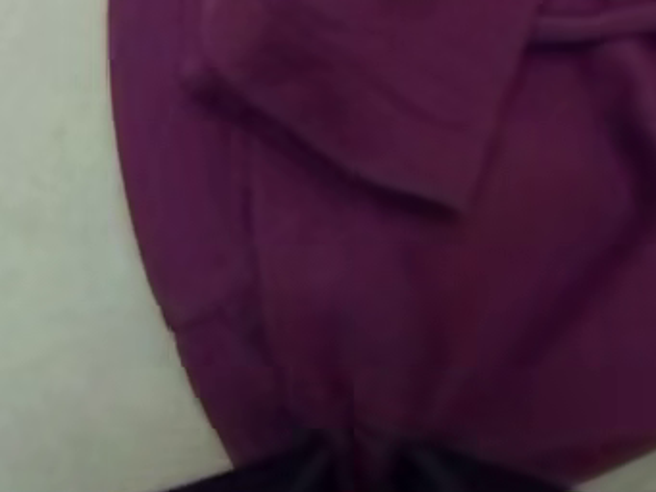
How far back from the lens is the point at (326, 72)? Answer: The depth of the point at (326, 72) is 11.7cm.
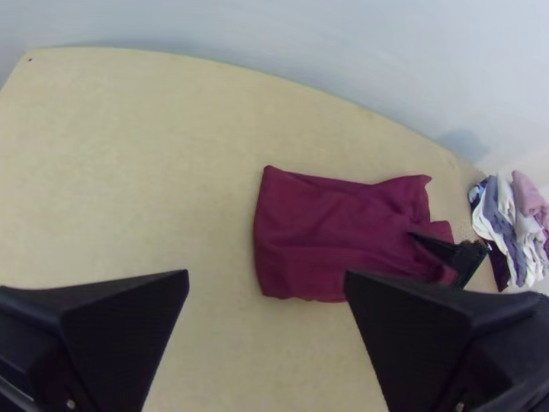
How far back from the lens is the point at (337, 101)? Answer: The depth of the point at (337, 101) is 41.5cm.
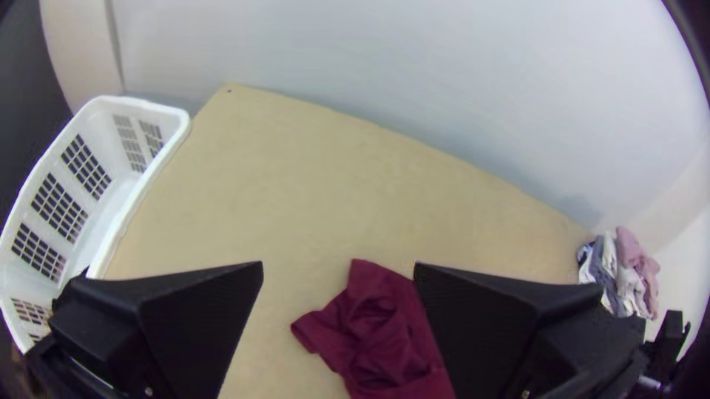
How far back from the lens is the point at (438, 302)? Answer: The depth of the point at (438, 302) is 8.4cm.
